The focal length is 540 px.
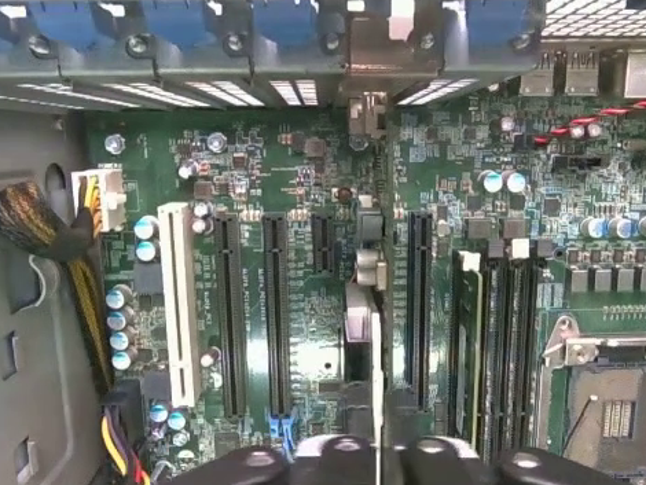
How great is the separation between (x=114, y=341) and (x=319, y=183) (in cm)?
10.9

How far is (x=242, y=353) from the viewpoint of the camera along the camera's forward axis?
0.240m

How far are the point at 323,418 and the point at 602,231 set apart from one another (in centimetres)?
14.7

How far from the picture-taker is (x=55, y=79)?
121mm

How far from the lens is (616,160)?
0.226 meters

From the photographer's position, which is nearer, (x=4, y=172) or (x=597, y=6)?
(x=597, y=6)

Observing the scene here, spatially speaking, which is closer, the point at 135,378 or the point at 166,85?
the point at 166,85

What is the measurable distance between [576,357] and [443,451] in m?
0.155

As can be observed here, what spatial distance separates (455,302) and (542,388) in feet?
0.195

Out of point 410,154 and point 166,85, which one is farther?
point 410,154

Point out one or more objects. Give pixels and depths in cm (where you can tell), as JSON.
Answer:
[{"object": "blue clips", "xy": [294, 26], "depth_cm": 10.3}, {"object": "graphics card", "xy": [374, 324]}, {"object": "green main board", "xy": [308, 186], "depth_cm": 22.9}, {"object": "memory sticks", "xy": [470, 338], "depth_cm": 23.5}]

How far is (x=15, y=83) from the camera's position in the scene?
0.412 ft

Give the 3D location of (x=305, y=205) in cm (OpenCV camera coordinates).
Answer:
(-0.7, -1.6, 23.0)

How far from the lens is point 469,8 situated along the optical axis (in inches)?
4.02

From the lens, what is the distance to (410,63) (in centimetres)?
11.9

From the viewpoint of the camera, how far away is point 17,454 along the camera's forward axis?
0.598 feet

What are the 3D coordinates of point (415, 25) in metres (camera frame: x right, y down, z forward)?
(0.020, -0.047, 0.115)

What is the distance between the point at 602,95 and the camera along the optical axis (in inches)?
8.13
